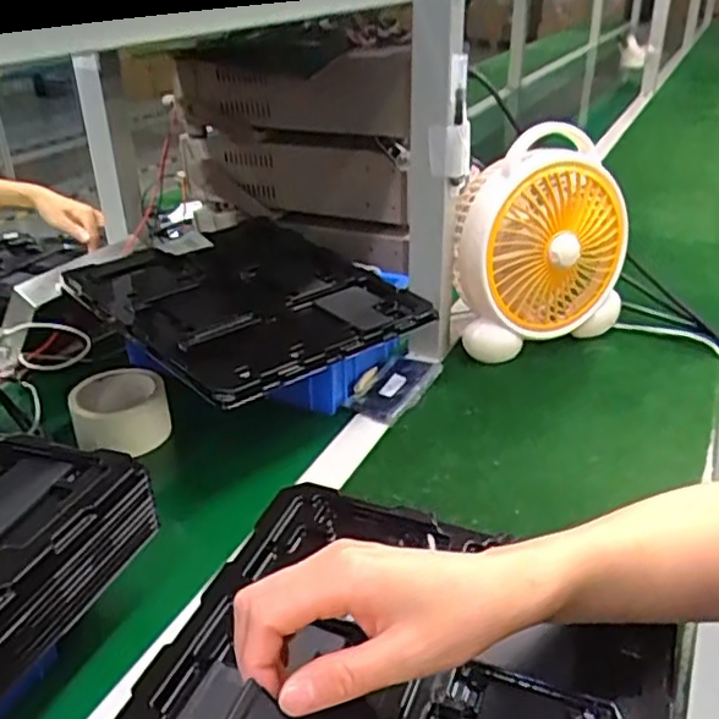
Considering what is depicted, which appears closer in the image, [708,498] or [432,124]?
[708,498]

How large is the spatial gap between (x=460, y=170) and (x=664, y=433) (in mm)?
334

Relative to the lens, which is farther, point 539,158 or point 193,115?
point 193,115

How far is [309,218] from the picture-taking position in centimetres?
100.3

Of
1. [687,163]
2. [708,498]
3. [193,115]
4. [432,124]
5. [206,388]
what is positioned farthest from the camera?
[687,163]

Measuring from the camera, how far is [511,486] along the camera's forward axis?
2.174 feet

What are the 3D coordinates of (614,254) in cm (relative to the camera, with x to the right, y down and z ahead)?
(30.0, -12.3, 85.6)

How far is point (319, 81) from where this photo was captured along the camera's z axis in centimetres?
82.3

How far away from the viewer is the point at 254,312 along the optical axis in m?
0.747

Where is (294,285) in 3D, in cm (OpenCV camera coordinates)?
(-7.1, -8.1, 79.5)

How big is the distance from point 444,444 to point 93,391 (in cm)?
37.3

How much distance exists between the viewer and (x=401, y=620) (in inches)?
12.38

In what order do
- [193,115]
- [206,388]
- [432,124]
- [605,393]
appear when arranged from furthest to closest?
1. [193,115]
2. [605,393]
3. [432,124]
4. [206,388]

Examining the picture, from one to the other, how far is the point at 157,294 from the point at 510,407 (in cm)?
40.5

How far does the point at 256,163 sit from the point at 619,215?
44.8 cm

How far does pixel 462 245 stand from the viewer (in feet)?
2.636

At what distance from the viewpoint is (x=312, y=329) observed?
0.724 metres

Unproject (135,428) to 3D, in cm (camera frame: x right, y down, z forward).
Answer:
(-22.6, 7.0, 73.5)

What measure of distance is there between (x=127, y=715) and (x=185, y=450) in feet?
1.234

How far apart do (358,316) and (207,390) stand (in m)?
0.203

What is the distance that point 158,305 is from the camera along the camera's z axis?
0.780 m

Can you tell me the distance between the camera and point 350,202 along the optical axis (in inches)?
35.60

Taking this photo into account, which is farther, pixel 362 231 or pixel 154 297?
pixel 362 231
